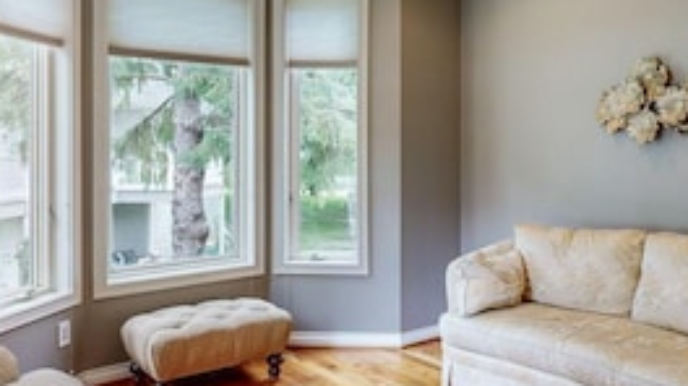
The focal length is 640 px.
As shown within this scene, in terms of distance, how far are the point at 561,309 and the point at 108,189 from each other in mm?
2587

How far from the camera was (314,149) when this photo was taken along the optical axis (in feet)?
14.4

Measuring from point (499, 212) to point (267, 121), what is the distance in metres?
1.65

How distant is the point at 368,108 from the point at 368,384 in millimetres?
1727

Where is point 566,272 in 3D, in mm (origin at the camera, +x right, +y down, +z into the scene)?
(1201, 419, 3236)

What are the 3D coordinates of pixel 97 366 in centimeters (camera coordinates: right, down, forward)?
(-129, 94, 394)

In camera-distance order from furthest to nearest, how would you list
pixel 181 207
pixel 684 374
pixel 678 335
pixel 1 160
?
pixel 181 207, pixel 1 160, pixel 678 335, pixel 684 374

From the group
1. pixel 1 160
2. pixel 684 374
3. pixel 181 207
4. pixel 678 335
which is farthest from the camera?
pixel 181 207

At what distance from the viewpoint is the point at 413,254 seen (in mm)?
4297

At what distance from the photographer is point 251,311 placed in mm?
3805

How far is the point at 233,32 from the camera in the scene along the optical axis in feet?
13.9

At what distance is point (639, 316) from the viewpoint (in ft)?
9.44

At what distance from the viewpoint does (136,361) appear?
12.1 feet

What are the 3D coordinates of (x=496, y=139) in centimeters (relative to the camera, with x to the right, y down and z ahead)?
(107, -37, 419)

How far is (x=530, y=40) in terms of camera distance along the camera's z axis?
389 cm

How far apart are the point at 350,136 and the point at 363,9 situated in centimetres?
85

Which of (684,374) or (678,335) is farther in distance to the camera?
(678,335)

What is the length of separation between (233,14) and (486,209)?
2097 millimetres

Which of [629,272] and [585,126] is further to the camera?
[585,126]

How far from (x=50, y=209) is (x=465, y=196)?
8.14ft

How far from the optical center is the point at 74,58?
12.2ft

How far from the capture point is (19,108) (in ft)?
11.6

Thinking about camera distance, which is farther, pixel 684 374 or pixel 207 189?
pixel 207 189
